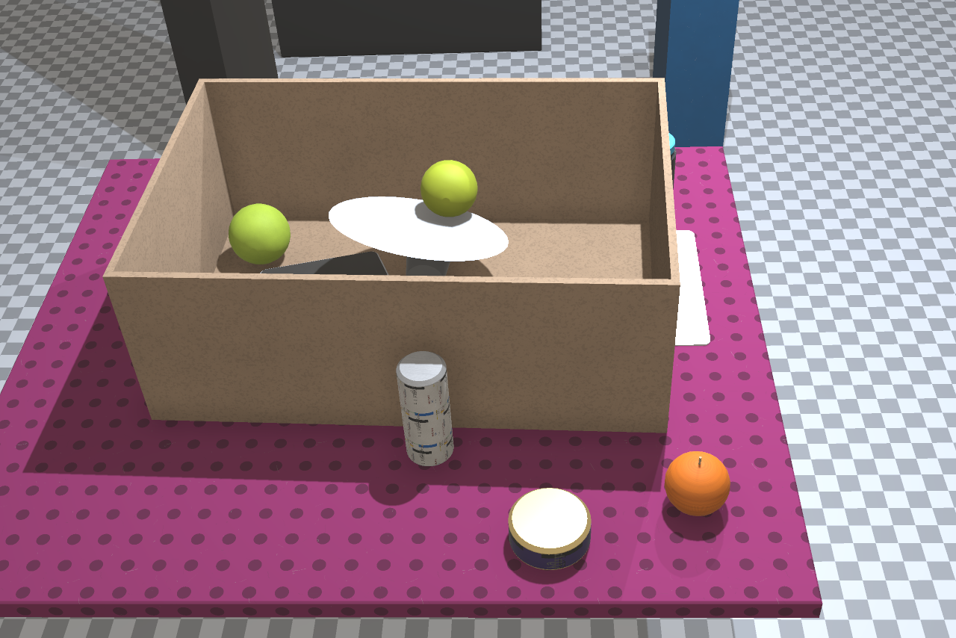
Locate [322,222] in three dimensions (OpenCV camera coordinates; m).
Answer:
(-0.219, -0.136, 1.637)

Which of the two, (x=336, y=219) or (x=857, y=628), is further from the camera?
(x=857, y=628)

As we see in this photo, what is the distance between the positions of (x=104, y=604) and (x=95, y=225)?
2.161 ft

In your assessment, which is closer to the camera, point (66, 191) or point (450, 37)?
point (66, 191)

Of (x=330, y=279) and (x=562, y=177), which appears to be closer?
(x=330, y=279)

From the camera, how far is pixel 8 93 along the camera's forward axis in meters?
3.219

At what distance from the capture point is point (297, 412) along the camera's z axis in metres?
1.344

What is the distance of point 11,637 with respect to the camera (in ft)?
6.280

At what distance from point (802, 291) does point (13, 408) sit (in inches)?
64.37

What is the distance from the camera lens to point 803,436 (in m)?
2.154

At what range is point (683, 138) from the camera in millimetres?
2759

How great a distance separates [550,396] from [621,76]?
2.001 m

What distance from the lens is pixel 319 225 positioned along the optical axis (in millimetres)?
1631

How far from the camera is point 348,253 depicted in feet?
5.190

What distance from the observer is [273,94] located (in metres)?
1.517

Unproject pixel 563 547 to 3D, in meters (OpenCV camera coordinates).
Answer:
(0.086, 0.228, 1.166)

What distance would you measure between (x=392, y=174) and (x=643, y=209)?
13.61 inches
